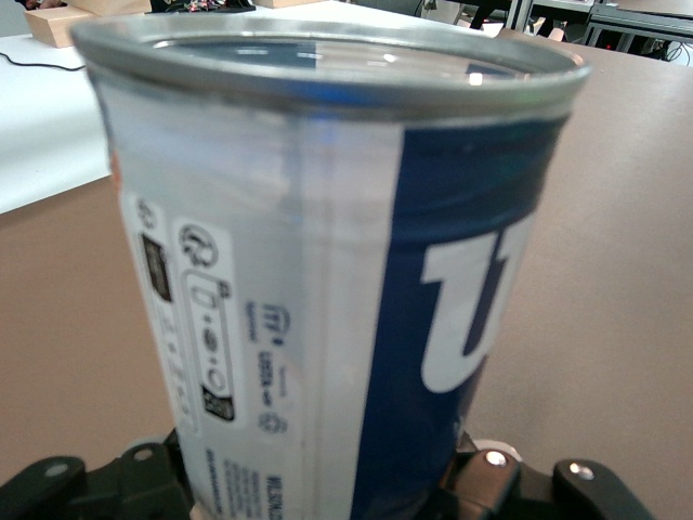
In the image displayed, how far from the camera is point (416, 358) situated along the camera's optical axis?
77 millimetres

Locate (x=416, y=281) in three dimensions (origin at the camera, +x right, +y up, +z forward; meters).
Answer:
(0.011, -0.003, 0.070)

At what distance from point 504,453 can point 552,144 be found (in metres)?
0.082

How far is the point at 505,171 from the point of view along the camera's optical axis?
0.216ft

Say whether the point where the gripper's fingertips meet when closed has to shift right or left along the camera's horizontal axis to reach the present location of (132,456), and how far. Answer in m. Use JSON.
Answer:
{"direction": "left", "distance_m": 0.046}

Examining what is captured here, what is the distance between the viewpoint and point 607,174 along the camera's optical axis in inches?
19.19

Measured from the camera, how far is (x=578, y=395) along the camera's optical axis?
0.261m

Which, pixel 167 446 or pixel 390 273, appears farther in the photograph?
pixel 167 446

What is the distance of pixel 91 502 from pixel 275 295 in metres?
0.079

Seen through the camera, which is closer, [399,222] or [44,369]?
[399,222]

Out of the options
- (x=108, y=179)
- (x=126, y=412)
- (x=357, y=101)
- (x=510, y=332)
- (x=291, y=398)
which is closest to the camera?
(x=357, y=101)

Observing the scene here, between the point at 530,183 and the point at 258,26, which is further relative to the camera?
the point at 258,26

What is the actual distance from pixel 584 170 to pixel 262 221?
0.530m

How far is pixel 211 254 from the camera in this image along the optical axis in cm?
6.8

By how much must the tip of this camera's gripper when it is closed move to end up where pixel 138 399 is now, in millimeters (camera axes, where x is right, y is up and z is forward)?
(-115, -18, 83)

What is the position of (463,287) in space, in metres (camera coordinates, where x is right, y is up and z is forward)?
(0.020, -0.004, 0.074)

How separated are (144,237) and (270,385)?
3.4 cm

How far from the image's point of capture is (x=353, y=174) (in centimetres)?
6.0

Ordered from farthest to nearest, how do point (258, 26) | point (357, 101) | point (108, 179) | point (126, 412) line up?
point (108, 179), point (126, 412), point (258, 26), point (357, 101)

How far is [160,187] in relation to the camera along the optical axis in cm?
6.6

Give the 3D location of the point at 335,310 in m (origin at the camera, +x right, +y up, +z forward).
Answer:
(-0.002, -0.008, 0.070)

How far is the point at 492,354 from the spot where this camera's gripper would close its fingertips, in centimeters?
16.0

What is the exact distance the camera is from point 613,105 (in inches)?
26.46

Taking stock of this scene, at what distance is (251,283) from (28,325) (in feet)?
0.983

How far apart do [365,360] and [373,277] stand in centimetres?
1.6

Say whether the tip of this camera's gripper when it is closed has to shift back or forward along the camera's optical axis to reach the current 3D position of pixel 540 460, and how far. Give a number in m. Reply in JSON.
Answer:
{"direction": "forward", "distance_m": 0.065}

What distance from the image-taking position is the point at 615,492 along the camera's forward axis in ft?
0.317
